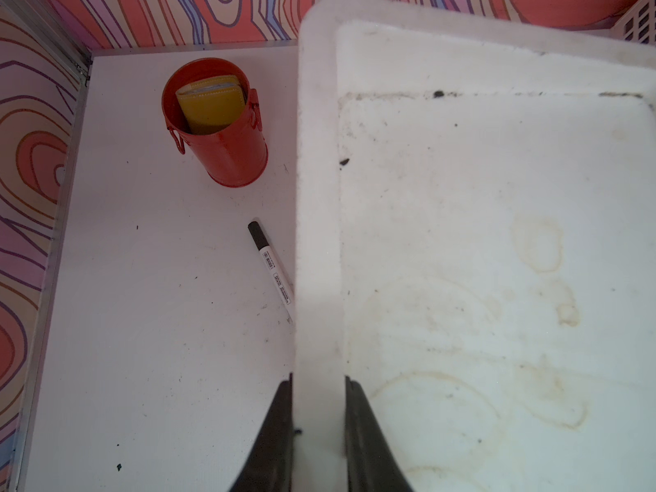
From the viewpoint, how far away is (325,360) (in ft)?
0.272

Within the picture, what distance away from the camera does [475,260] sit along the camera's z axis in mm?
123

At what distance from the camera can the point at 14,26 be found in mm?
352

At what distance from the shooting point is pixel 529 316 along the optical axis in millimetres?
120

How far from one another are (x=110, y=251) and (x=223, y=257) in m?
0.153

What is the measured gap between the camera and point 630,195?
13.9 cm

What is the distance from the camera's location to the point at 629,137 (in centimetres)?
14.6

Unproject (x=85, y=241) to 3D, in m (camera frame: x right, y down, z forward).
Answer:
(-0.328, -0.006, 0.354)

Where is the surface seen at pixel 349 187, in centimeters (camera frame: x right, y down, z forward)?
(0.9, -2.4, 12.2)

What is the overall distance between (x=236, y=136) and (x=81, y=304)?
284 mm

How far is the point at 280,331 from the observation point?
0.336 meters

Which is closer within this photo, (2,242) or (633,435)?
(633,435)

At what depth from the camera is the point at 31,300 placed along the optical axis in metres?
0.364

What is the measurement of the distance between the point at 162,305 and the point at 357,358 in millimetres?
321

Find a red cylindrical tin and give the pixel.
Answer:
[219, 128]

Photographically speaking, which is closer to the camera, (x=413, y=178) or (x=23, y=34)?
(x=413, y=178)

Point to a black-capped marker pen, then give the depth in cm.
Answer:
(271,268), 34.5 cm

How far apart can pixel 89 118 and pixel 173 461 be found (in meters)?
0.458

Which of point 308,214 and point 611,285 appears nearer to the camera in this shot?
point 308,214
